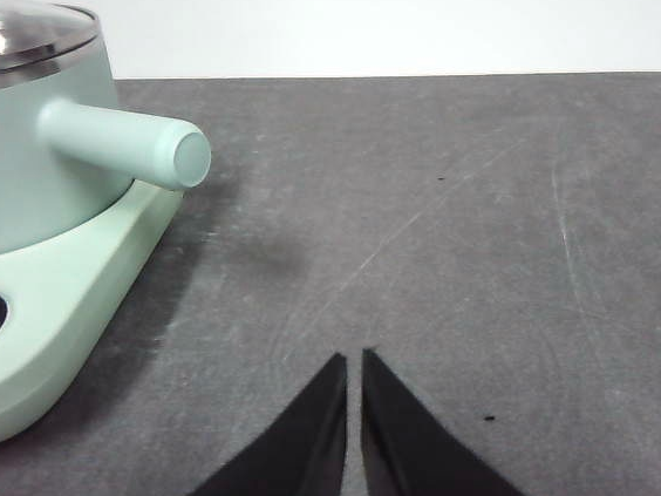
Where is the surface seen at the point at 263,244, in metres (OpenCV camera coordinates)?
(-0.048, -0.003, 0.378)

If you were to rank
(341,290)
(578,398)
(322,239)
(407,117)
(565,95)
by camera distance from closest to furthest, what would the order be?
(578,398) → (341,290) → (322,239) → (407,117) → (565,95)

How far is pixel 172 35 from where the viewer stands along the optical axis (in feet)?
2.247

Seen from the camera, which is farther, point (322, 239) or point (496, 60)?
point (496, 60)

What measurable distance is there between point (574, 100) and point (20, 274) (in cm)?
58.6

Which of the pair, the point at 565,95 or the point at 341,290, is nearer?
the point at 341,290

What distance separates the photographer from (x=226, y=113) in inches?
23.62

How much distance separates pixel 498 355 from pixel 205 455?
0.509 feet

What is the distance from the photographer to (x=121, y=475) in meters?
0.233

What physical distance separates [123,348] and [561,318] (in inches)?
9.77

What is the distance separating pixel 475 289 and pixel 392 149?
21.7cm

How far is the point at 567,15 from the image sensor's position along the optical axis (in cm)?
64.9

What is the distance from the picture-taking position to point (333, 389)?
101 mm

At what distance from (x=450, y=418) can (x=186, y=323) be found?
158 mm

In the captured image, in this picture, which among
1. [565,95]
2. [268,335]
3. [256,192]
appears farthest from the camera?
[565,95]

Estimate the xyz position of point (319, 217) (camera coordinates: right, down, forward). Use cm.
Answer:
(-0.9, -2.3, 40.5)

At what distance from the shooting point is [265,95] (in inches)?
25.54

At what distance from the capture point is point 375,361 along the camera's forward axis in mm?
116

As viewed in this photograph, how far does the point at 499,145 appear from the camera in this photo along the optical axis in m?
0.506

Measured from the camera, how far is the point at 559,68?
68.5cm

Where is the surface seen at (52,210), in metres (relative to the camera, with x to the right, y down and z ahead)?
(-0.145, -0.020, 0.282)

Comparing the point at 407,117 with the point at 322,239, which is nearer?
the point at 322,239

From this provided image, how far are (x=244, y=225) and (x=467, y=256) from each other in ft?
0.540
